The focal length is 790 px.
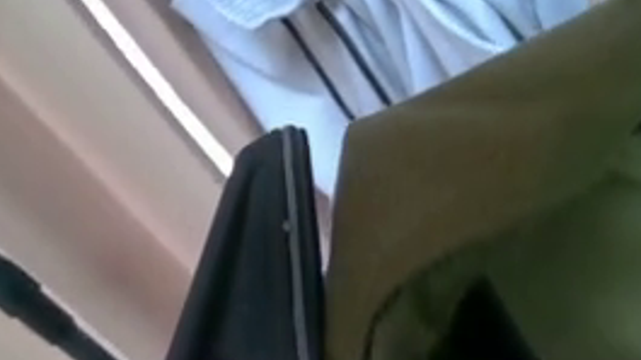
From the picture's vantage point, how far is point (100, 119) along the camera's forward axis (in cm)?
72.1

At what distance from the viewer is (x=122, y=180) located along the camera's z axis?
0.775m

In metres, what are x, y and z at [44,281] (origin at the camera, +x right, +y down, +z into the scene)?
(-0.273, 0.100, 0.760)

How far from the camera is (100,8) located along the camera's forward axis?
2.098ft

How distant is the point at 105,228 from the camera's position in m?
0.800

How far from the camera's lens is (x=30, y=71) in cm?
67.7

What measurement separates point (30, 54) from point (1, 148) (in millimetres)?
96

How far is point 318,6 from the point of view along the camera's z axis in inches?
17.29

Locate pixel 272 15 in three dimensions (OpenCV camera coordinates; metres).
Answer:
(-0.028, -0.095, 0.454)

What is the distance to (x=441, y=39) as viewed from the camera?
35.5 cm

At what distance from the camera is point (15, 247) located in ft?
2.393

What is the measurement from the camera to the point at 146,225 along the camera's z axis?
82.8 cm

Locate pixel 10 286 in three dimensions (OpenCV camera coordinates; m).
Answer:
(-0.227, 0.078, 0.562)
